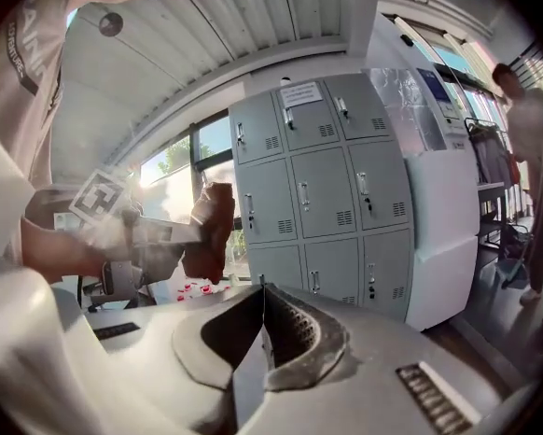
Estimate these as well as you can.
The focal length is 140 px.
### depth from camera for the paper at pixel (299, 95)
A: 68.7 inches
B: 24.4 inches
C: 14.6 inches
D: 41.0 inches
B

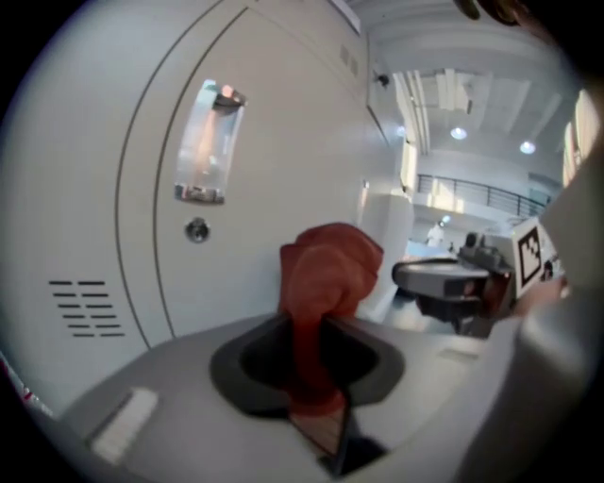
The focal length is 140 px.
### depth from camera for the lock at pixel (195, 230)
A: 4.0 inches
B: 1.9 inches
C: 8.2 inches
A

